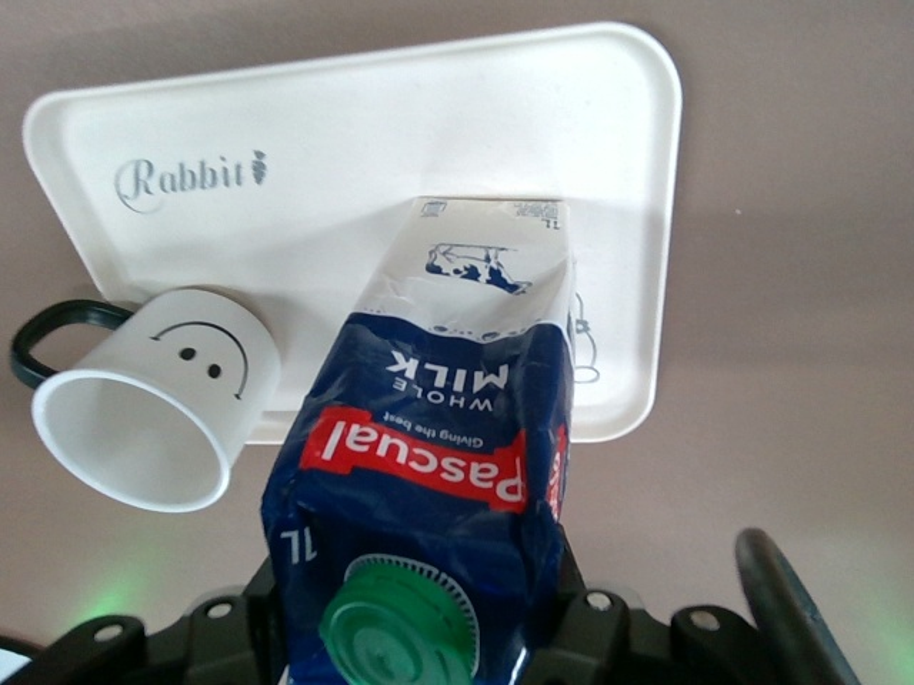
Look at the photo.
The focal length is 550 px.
Guess the length of the cup seen at (159, 415). A rough figure will do.
~118 millimetres.
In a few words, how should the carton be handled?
Grip gently and keep upright.
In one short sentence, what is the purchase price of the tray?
The price of the tray cannot be determined from the photo.
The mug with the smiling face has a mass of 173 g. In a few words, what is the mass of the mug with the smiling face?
173 g
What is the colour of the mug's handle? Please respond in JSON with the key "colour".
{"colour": "black"}
